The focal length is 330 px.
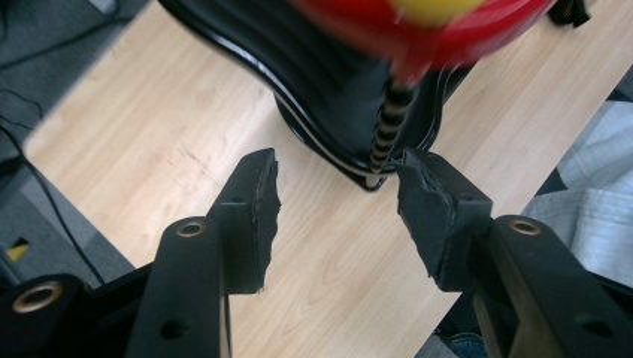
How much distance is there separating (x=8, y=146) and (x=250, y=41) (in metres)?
1.533

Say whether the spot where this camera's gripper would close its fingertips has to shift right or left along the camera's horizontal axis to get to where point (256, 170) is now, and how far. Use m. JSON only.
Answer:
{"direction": "left", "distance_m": 0.023}

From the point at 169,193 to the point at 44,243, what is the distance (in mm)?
1180

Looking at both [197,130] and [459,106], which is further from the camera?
[197,130]

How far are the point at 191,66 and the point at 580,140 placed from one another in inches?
21.36

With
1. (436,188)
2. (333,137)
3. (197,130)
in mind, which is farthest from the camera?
(197,130)

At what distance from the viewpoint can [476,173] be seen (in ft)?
1.300

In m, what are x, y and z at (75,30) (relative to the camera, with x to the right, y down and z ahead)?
(-0.970, -0.599, 1.292)

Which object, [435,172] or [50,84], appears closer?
[435,172]

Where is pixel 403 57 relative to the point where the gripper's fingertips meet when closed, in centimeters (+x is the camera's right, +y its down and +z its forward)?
(2.5, -3.8, 0.4)

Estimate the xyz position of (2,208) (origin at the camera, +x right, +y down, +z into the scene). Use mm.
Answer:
(-1231, 113, 1261)

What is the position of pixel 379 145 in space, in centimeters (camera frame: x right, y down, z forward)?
(4.5, -2.4, 23.1)

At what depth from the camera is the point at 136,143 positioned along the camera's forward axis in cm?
45.4

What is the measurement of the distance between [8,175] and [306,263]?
4.780ft

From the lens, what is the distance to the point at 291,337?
0.388 metres

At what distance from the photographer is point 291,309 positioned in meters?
0.394

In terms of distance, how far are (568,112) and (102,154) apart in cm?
62.1

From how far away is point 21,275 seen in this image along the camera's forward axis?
4.005 ft

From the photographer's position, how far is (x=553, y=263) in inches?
2.47

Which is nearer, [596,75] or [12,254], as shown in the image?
[596,75]

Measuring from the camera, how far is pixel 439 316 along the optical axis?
0.374 m

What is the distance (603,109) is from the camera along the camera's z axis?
1.399ft

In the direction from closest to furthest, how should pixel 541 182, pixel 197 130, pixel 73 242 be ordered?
pixel 541 182
pixel 197 130
pixel 73 242

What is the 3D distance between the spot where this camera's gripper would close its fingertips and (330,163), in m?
0.306

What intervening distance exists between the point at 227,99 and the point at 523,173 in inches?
15.46

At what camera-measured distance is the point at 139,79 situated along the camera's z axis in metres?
0.471

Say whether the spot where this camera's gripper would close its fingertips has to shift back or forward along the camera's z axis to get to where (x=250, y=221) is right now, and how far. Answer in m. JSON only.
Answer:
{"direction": "back", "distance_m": 0.028}
